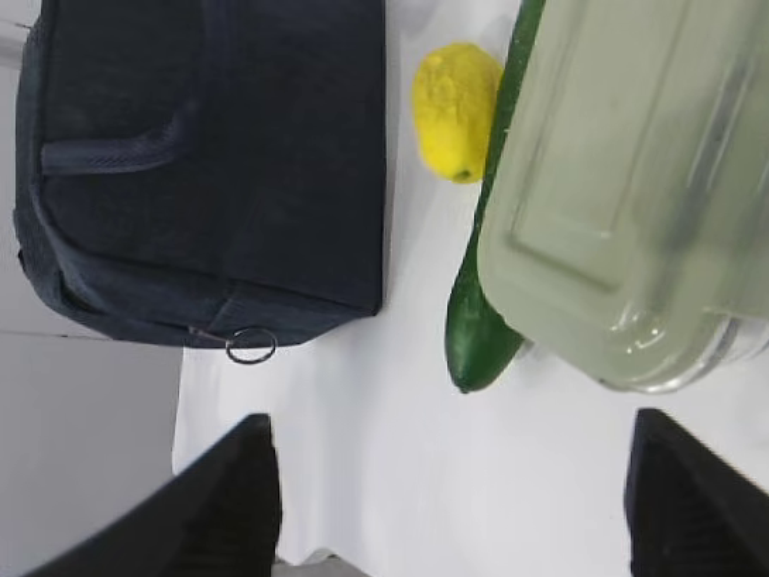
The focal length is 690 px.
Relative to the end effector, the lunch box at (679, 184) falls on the right.
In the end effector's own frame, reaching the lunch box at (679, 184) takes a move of 5.7 cm to the right, 3.3 cm up and 6.3 cm forward.
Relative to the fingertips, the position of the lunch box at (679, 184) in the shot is higher.
